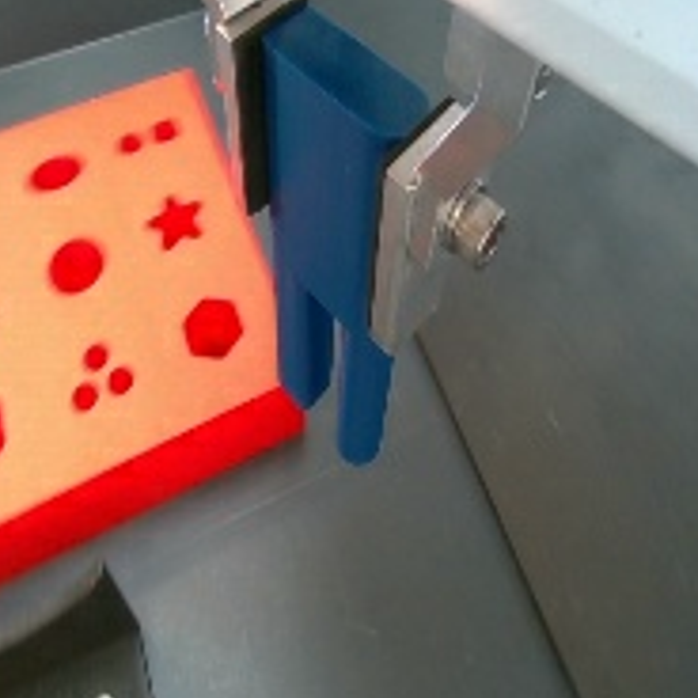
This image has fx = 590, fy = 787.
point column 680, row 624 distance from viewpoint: 28.5 cm
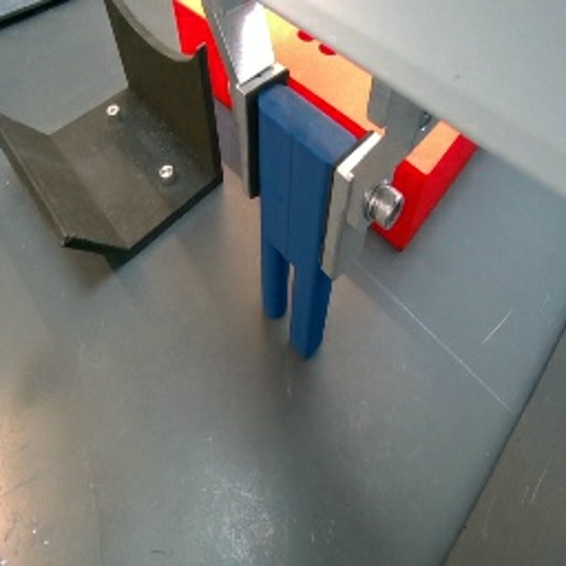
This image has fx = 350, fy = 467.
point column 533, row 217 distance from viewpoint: 23.6 cm
